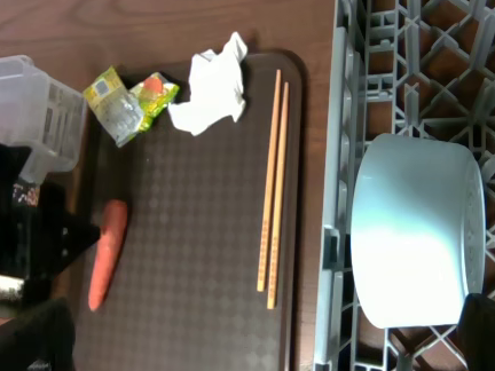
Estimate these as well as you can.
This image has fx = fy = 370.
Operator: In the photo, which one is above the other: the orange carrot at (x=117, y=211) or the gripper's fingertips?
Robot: the orange carrot at (x=117, y=211)
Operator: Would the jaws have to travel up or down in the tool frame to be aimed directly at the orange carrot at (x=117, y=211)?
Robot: down
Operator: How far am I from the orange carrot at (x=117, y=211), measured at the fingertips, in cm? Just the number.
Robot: 40.6
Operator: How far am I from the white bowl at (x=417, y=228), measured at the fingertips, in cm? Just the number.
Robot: 10.7
